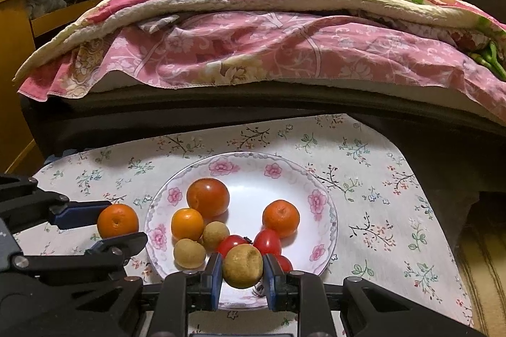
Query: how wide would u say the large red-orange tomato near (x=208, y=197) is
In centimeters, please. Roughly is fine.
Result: About 4 centimeters.
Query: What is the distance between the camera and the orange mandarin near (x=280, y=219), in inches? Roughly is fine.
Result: About 9 inches.
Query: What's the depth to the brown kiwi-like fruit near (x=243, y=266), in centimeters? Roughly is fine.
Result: About 13 centimeters.
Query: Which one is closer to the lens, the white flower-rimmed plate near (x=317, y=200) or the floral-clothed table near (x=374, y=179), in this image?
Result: The white flower-rimmed plate.
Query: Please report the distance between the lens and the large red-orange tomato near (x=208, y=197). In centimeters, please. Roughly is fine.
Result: About 25 centimeters.
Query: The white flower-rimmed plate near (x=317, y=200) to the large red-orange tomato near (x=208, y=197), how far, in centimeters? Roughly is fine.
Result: About 11 centimeters.
